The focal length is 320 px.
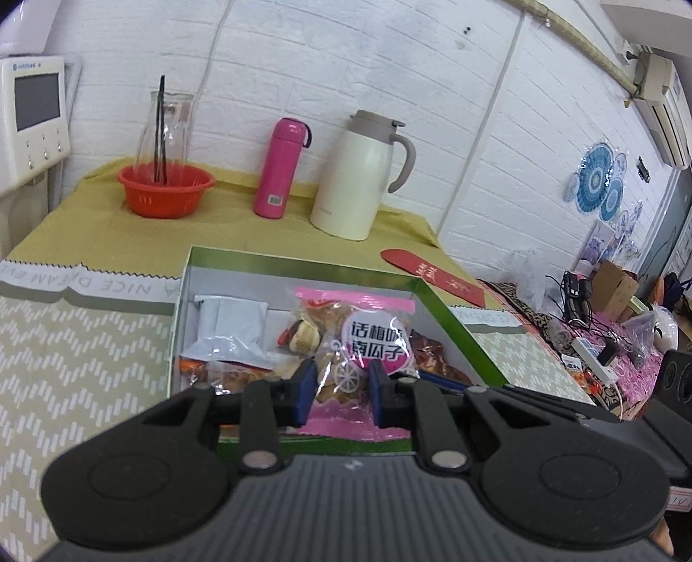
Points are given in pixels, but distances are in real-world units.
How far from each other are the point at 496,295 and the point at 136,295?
35.37 inches

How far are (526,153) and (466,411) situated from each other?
3.225 ft

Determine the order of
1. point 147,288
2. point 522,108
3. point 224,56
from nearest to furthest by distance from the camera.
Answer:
point 147,288
point 224,56
point 522,108

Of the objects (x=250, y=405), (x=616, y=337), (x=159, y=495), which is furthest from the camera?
(x=616, y=337)

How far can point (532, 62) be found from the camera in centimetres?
65.0

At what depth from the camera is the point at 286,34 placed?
0.480 meters

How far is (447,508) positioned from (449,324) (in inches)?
12.64

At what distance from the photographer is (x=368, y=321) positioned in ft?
0.549

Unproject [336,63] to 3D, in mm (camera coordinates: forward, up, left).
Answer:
(549, 462, 41)

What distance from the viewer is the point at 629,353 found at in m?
0.927

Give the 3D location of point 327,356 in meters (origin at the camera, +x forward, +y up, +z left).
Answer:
(0.154, -0.033, 0.014)

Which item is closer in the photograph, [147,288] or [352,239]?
[147,288]

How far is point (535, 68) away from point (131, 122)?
1033mm

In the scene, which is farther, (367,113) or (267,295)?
(367,113)

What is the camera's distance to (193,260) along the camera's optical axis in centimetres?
29.2

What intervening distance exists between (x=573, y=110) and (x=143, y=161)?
1.210 m

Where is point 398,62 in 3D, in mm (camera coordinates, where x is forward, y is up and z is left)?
(584, 497, -93)

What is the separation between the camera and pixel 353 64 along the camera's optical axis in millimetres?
560

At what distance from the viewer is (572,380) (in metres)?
0.448

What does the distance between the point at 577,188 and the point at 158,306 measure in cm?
132.5

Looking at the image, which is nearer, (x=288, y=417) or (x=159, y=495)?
(x=159, y=495)

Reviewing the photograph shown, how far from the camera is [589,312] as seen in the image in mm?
1048

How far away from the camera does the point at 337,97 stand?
1.949ft
